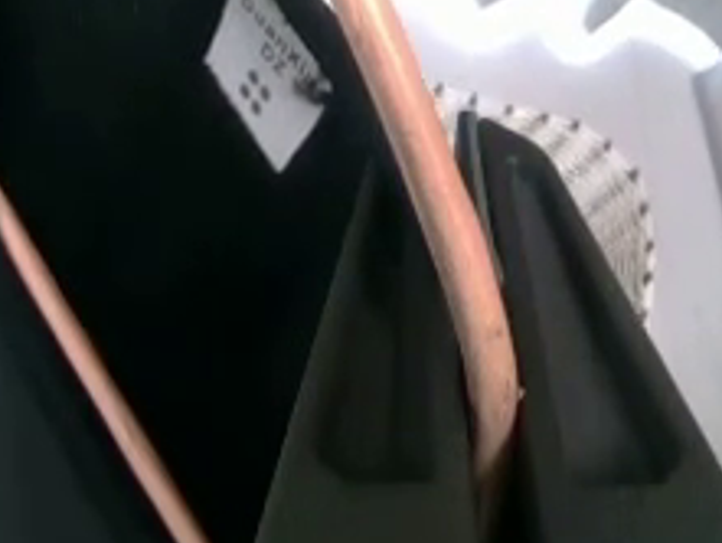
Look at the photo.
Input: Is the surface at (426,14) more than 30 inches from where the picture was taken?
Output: Yes
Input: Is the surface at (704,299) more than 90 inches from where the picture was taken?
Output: No
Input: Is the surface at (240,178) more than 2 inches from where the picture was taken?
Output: Yes
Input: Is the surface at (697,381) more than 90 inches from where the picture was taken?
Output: No
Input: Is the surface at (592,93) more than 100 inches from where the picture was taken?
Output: No
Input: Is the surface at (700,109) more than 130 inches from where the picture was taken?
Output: No
